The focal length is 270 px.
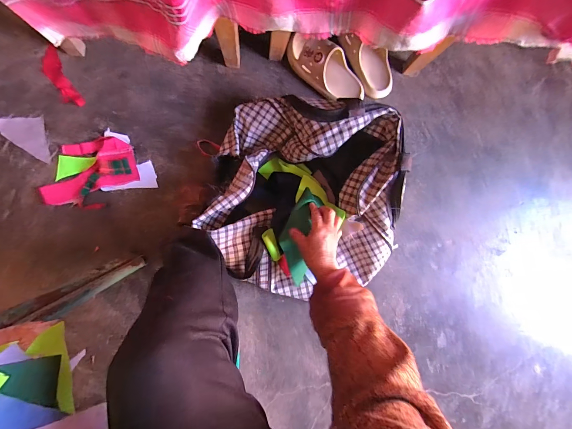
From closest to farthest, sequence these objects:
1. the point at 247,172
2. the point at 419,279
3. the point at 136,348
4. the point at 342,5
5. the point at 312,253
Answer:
the point at 136,348 → the point at 342,5 → the point at 312,253 → the point at 247,172 → the point at 419,279

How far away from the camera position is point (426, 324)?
711 mm

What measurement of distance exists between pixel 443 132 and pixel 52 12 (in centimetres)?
85.8

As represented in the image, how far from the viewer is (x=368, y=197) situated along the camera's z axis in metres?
0.543

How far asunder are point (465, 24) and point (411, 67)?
0.363 m

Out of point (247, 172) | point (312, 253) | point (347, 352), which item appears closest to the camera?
point (347, 352)

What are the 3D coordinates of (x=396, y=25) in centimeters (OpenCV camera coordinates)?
(13.3, -22.7, 32.3)

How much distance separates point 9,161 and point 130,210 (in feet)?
0.880

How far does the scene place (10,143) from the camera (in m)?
0.596

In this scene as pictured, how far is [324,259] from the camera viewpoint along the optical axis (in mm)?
477

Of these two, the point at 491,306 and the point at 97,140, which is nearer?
the point at 97,140

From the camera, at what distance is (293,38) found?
2.127 feet

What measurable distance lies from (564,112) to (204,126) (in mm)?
981

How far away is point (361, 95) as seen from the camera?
2.206ft

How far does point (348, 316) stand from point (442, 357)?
1.677ft

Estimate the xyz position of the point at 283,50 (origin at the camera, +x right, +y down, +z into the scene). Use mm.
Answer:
(-6, -388, 636)

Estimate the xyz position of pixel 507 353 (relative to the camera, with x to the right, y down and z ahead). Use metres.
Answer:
(0.600, 0.377, 0.728)

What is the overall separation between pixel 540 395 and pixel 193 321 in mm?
1012

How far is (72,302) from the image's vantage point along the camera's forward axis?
1.316ft

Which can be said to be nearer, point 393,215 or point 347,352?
point 347,352

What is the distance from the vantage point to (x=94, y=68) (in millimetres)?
611

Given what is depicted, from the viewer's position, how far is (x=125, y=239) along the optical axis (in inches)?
24.97

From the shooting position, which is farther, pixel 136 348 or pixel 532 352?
pixel 532 352
